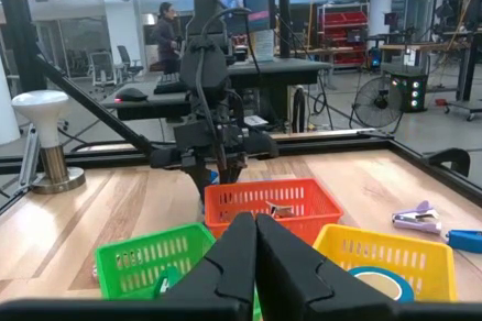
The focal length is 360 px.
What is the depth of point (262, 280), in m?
0.089
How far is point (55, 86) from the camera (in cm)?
72.8
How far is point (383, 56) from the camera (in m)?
3.994
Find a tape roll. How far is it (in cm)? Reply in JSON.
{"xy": [380, 278], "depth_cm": 33.0}
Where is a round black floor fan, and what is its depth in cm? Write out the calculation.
Position in the image: (378, 111)
Edge pixels: (354, 100), (400, 106)
Span in pixels = √((400 - 354)² + (106 - 100)²) = 46 px
True span ≈ 45.3 cm
Distance from the camera = focal length × true span / span in pixels = 360 × 45.3 / 46 = 354.5 cm
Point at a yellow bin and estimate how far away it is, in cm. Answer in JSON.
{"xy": [419, 258], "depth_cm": 32.8}
